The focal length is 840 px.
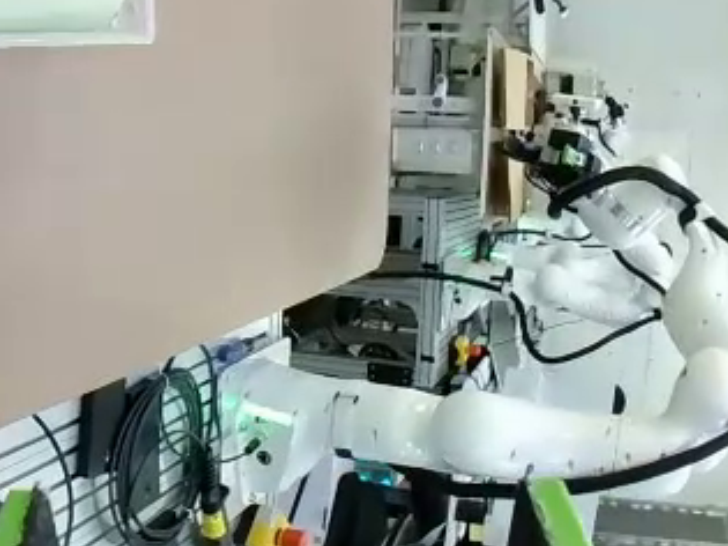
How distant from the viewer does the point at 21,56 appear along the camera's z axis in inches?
19.13

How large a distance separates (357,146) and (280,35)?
0.28 meters

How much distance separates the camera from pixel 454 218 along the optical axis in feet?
9.07

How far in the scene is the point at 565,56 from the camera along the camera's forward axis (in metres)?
4.68

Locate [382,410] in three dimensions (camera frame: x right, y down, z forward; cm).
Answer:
(2.7, 18.9, 114.7)

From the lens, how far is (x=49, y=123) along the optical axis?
1.702ft

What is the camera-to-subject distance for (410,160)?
362.5cm

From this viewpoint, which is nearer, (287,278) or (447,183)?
(287,278)

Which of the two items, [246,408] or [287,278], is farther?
[246,408]

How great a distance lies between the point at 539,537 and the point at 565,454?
96.9 cm

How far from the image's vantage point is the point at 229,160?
0.77 meters

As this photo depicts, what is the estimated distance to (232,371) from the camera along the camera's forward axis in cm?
115.9

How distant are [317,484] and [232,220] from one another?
96.0 cm

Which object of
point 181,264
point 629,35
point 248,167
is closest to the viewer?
point 181,264

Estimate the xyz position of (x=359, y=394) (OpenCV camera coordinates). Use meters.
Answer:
(-0.005, 0.172, 1.180)

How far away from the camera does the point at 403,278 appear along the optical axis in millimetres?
2671

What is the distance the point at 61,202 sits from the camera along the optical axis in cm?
54.0

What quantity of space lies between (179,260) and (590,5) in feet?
14.42

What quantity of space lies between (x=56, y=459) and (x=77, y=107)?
1.285ft

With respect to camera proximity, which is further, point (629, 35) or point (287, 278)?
point (629, 35)

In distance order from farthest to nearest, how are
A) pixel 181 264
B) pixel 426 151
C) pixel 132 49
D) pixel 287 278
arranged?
1. pixel 426 151
2. pixel 287 278
3. pixel 181 264
4. pixel 132 49

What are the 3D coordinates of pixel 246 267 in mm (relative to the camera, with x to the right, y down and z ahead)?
(-116, -6, 821)

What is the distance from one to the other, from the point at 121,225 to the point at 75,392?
13.0 cm
